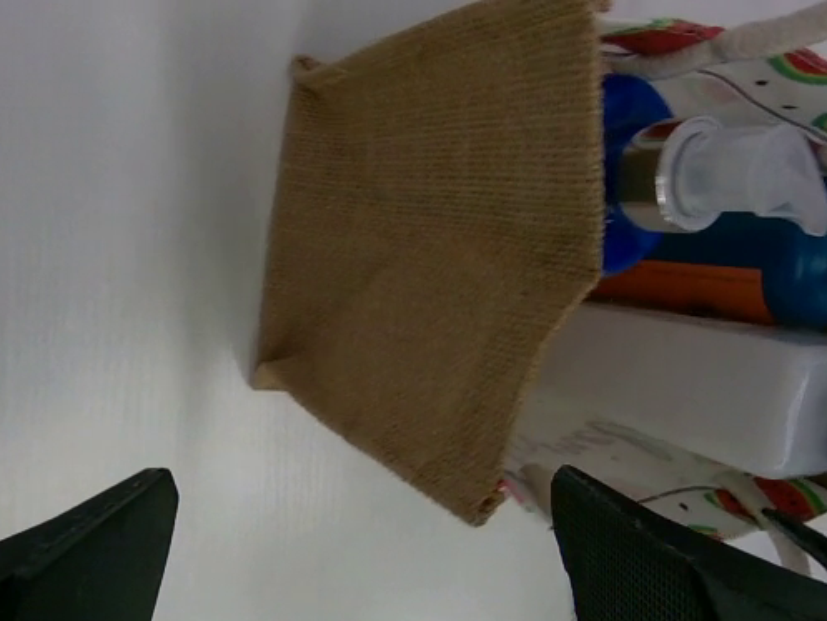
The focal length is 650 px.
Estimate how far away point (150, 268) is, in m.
0.258
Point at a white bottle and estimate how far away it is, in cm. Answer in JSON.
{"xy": [767, 400], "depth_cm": 21.4}
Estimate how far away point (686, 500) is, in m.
0.247
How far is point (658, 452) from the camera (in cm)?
27.6
